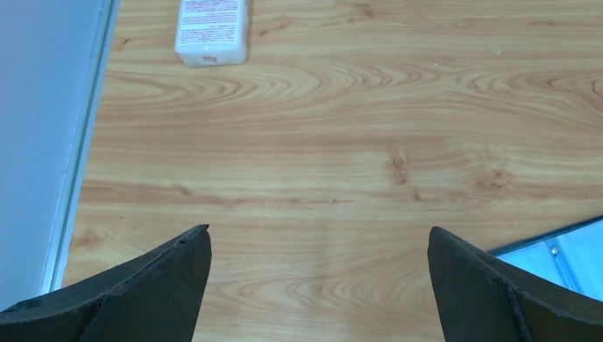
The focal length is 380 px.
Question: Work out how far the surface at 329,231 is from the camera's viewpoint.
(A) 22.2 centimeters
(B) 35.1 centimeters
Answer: B

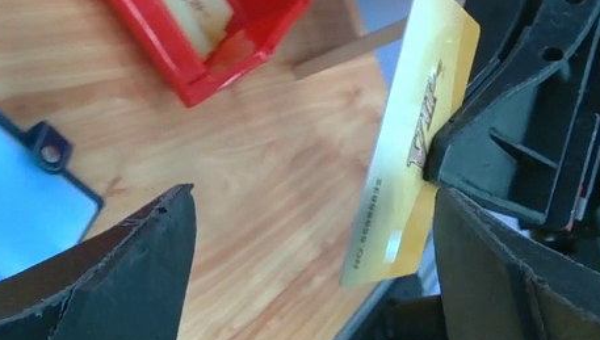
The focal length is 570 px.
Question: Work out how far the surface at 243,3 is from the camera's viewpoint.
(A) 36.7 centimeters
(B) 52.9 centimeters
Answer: B

